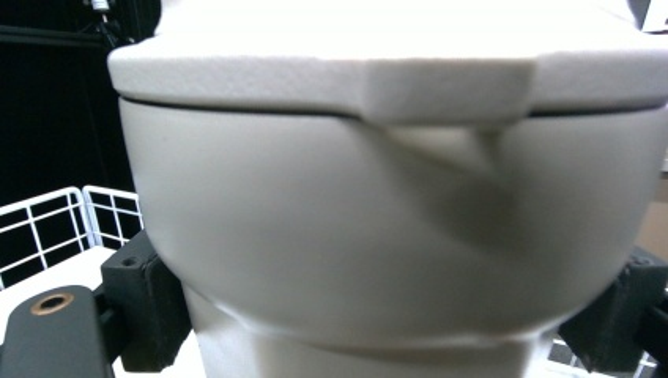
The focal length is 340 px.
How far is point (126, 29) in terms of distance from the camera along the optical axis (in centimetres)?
113.5

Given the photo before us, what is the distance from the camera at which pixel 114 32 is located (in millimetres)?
1134

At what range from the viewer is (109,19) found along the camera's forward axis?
44.16 inches
